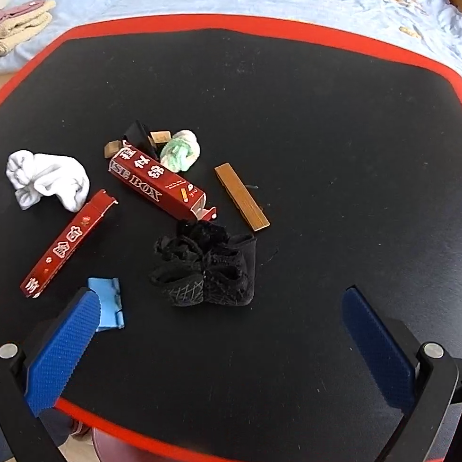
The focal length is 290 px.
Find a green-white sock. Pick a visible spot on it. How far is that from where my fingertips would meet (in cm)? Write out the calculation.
Where the fingertips would meet: at (220, 289), depth ~ 12.9 cm
Green-white sock: at (180, 149), depth ~ 21.6 cm
Ahead = object depth - fingertip depth = 21.6 - 12.9 = 8.7 cm
Right of the fingertips ~ -3.0 cm
Down from the fingertips ~ -8.1 cm
Total distance = sqrt(ahead**2 + right**2 + down**2) = sqrt(8.7**2 + (-3.0)**2 + (-8.1)**2) = 12.3 cm
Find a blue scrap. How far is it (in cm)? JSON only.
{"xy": [107, 303], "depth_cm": 16.4}
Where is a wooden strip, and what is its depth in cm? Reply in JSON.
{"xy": [242, 197], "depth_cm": 20.4}
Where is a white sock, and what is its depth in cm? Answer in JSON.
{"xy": [49, 181], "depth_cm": 18.5}
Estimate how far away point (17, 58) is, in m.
0.54
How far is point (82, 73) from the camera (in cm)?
32.8
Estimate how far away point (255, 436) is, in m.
0.12
